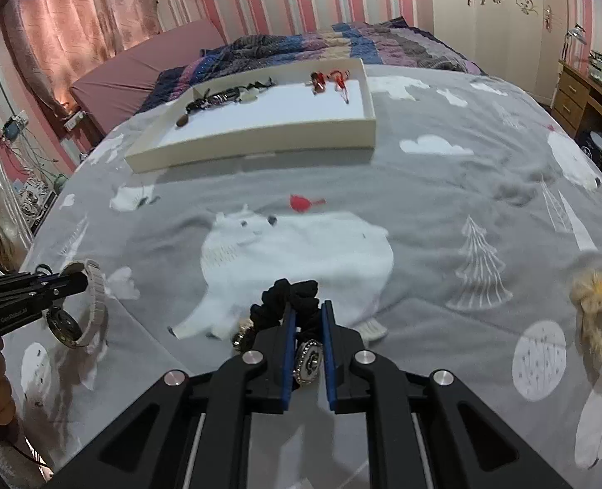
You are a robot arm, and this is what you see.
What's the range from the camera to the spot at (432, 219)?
17.8 cm
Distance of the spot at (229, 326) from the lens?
16.0 cm
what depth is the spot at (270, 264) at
18.2 cm
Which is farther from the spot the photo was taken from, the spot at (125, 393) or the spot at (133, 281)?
the spot at (133, 281)
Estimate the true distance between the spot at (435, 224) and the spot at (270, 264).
12.7 cm
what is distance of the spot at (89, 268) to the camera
16.0 cm
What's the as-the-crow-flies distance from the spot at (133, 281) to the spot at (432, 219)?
26.0 cm
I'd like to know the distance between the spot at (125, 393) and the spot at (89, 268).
10.5 cm
